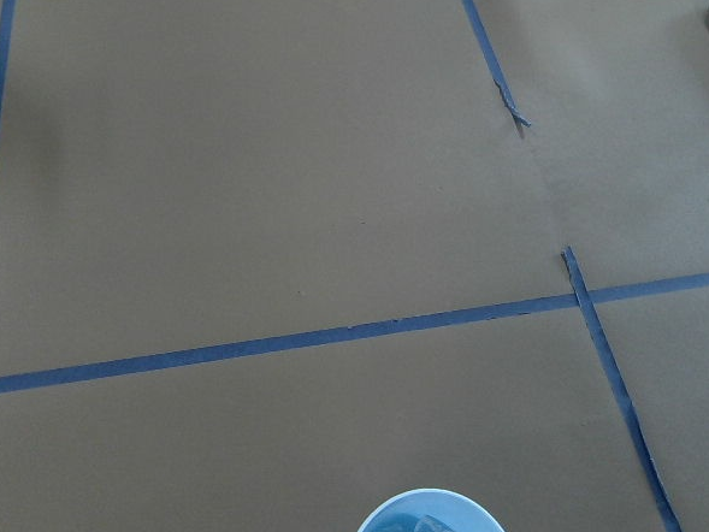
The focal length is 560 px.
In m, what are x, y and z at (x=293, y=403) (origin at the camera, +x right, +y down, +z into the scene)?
(-0.038, 0.084, 0.342)

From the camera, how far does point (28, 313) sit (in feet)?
1.162

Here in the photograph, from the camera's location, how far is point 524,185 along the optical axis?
43.1 centimetres

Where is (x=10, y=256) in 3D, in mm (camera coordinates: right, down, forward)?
(-227, -6, 370)

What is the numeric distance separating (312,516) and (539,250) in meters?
0.238

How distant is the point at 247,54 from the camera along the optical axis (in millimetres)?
469

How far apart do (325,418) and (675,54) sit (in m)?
0.457

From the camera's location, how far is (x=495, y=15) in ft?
1.691

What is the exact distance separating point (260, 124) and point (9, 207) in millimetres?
186

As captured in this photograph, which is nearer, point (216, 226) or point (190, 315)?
point (190, 315)

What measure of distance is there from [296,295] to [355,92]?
0.187 metres

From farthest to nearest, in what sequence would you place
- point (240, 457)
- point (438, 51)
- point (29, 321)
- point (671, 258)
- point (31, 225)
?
1. point (438, 51)
2. point (671, 258)
3. point (31, 225)
4. point (29, 321)
5. point (240, 457)

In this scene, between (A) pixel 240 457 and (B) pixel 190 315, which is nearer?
(A) pixel 240 457

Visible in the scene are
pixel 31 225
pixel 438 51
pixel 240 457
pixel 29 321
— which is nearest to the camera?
pixel 240 457

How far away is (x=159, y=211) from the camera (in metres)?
0.395

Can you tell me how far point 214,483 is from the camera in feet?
1.044

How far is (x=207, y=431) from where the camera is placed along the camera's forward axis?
0.331 m

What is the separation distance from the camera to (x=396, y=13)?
19.91 inches

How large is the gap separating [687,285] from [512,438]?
18.1 cm

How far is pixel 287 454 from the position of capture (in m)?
0.329

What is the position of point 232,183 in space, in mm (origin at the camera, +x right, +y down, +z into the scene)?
(-89, -60, 411)

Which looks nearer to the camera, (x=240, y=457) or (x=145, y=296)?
(x=240, y=457)

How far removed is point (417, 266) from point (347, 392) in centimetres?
10.2
